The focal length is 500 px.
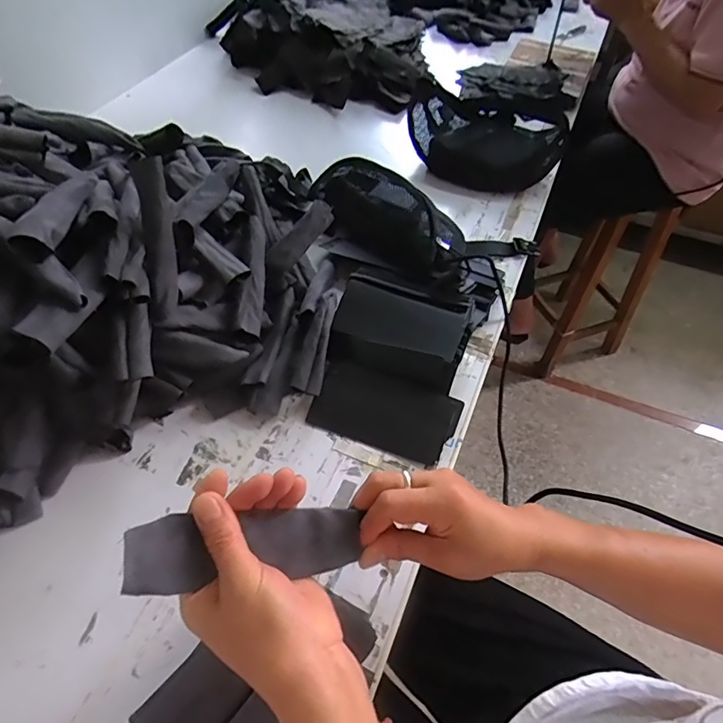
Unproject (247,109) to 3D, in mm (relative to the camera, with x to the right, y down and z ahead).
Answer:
(-238, -526, 1047)

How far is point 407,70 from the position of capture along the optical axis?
1027 millimetres

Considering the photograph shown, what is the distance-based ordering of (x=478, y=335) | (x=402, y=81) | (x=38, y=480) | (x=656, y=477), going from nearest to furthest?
(x=38, y=480) → (x=478, y=335) → (x=402, y=81) → (x=656, y=477)

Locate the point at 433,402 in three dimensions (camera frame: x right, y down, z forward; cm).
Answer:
(8.2, 4.8, 56.2)

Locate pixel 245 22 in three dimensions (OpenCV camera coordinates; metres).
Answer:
(-0.233, -0.679, 1.008)

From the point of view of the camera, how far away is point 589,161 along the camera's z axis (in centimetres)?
102.5

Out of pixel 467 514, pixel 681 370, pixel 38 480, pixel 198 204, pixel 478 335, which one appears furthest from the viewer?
pixel 681 370

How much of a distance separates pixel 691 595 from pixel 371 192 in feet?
2.022

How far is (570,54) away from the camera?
114.0cm

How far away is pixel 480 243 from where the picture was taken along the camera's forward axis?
749 mm

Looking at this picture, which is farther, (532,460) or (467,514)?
(532,460)

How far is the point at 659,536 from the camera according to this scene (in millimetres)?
378

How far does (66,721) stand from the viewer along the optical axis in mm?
391

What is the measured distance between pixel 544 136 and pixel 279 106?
52.2 cm

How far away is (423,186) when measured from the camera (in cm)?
86.2

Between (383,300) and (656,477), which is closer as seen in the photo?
(383,300)

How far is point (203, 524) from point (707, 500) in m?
1.495

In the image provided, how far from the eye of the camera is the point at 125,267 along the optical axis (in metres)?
0.466

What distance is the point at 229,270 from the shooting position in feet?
1.803

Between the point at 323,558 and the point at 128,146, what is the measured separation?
25.30 inches

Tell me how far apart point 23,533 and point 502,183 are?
2.742 ft

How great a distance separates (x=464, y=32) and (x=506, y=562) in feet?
4.056
